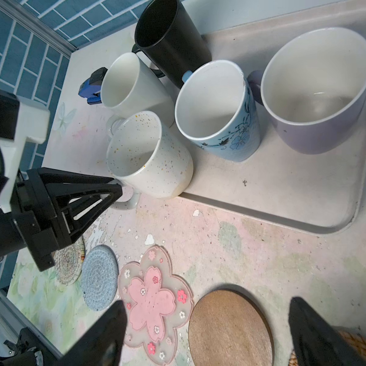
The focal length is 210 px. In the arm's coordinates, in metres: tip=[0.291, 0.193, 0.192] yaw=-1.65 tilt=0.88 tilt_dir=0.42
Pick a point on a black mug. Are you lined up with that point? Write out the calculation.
Black mug: at (170, 34)
Where the gripper would land if lowered straight down: (279, 274)
Offset right in the image ≈ -0.092 m
Offset up in the image ≈ 0.291 m
Image right, in the arm's axes = (cos(yaw), sin(yaw)) = (cos(-1.65), sin(-1.65)) = (-0.079, -0.997)
Image up, in the arm's axes = (-sin(yaw), cos(yaw)) = (0.997, -0.079)
Move = offset right · image right + offset up · image up = -0.092 · (-0.079, -0.997) + 0.291 · (0.997, -0.079) = (0.297, 0.069) m
New position = tip + move = (0.291, 0.193) + (0.297, 0.069) = (0.588, 0.262) m
Length of the move = √(0.297² + 0.069²) = 0.305 m
Lined up (within 0.02 m)? 0.305 ≥ 0.02, so no
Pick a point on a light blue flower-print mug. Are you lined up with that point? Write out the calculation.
Light blue flower-print mug: at (221, 111)
Where the gripper would land if lowered straight down: (279, 274)
Offset right in the image ≈ -0.044 m
Offset up in the image ≈ 0.192 m
Image right, in the arm's axes = (cos(yaw), sin(yaw)) = (cos(-1.65), sin(-1.65)) = (-0.079, -0.997)
Image up, in the arm's axes = (-sin(yaw), cos(yaw)) = (0.997, -0.079)
Move = offset right · image right + offset up · image up = -0.044 · (-0.079, -0.997) + 0.192 · (0.997, -0.079) = (0.195, 0.029) m
New position = tip + move = (0.291, 0.193) + (0.195, 0.029) = (0.486, 0.222) m
Length of the move = √(0.195² + 0.029²) = 0.197 m
Lined up (within 0.02 m)? 0.197 ≥ 0.02, so no
